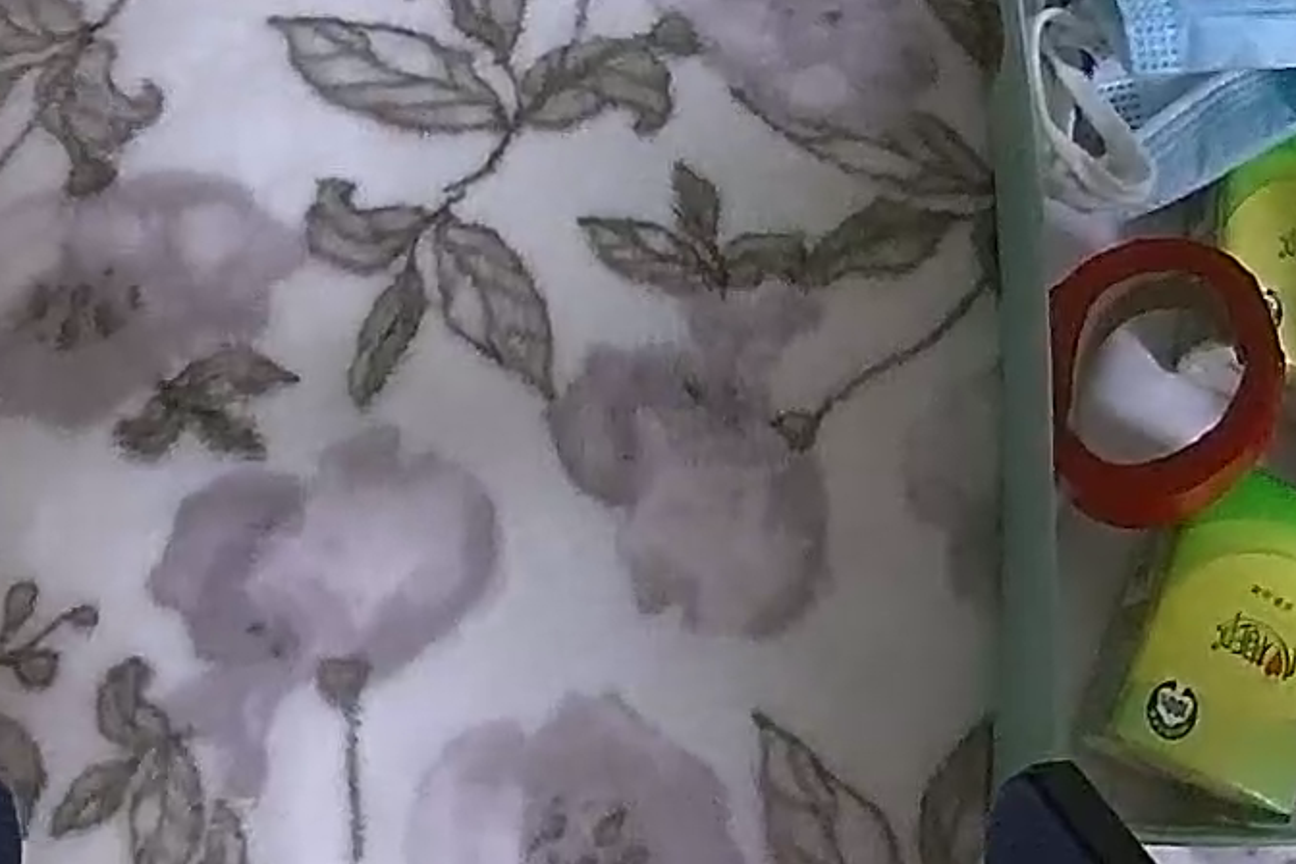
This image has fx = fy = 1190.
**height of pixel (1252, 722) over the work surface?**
It's 25 mm up.

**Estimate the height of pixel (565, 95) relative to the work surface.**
Its height is 0 mm.

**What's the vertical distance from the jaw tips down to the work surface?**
I'd estimate 86 mm.

